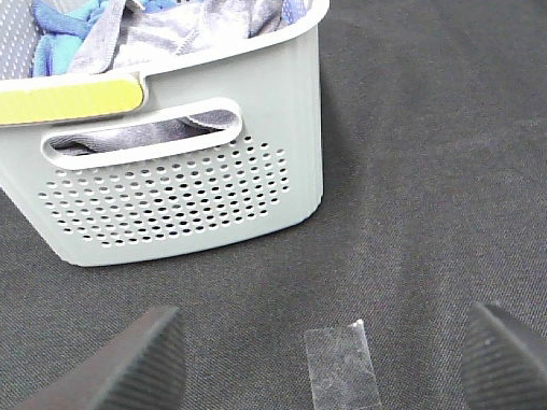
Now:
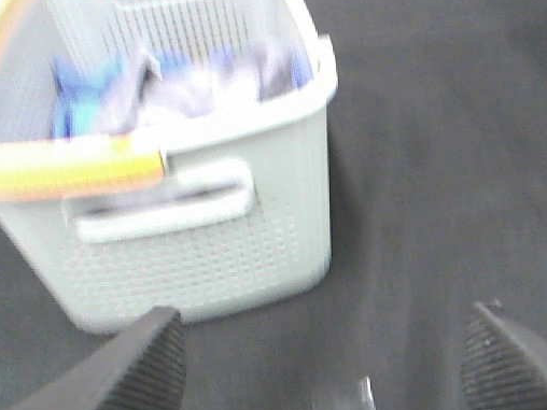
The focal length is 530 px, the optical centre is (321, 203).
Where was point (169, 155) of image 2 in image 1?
[148, 76]
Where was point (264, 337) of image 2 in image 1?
[255, 277]
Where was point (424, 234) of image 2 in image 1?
[419, 174]
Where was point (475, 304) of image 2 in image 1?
[469, 242]
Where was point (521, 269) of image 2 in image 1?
[517, 208]
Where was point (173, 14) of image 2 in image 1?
out of view
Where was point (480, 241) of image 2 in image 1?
[476, 181]
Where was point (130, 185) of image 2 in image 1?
[108, 110]
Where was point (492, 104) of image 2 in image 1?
[490, 44]
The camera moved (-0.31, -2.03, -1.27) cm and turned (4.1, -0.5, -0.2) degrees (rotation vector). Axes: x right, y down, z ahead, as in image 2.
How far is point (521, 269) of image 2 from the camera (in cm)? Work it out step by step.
In image 1: (517, 208)
Lens distortion: small
Corrected for the turn = (517, 208) rotated by (-4.1, 0.5, 0.2) degrees = (523, 247)
Shift in y = 247 - 269 = -22 px
Pixels from centre = 247 - 203 = 44 px
Depth = (focal length * move down - pixels from centre * move ahead) / shift = (530 * (-2.03) - 44 * (-1.27)) / (-22) = (-1075.9 - (-55.88)) / (-22) = -1020.02 / (-22) = 46.4 cm
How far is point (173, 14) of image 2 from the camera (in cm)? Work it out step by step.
In image 1: out of view, so can't triangulate
Depth ≈ 62.4 cm
